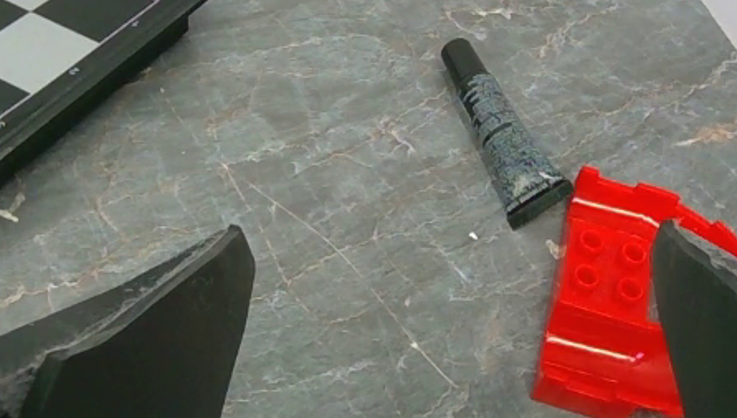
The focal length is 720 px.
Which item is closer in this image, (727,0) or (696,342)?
(696,342)

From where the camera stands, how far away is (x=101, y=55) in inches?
11.69

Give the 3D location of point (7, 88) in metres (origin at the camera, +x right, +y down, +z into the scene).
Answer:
(-0.134, -0.046, 0.283)

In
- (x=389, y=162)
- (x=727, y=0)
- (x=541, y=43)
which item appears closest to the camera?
(x=389, y=162)

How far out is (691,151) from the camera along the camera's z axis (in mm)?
316

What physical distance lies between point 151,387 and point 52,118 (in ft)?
0.64

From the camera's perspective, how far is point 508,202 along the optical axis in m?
0.28

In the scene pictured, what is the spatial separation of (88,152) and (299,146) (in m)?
0.08

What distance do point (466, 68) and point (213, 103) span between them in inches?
4.37

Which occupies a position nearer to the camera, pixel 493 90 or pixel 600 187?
pixel 600 187

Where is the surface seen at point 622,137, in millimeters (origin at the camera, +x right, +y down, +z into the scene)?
(118, -33, 318)

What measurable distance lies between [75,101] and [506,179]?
6.62 inches

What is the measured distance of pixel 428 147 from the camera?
0.31 metres

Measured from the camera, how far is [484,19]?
1.188ft

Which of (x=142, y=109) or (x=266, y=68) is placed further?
(x=266, y=68)

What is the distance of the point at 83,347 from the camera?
0.09 m

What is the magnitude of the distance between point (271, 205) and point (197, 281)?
0.16 metres

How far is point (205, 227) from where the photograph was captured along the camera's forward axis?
27.5cm

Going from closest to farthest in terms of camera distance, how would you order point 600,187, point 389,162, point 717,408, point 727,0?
point 717,408 < point 600,187 < point 389,162 < point 727,0

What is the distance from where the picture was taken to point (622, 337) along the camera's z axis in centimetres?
24.0

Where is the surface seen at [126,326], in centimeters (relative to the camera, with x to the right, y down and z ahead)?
(-3.1, 1.5, 9.9)

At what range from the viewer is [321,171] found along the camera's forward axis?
295 millimetres

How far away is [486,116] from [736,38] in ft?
0.78
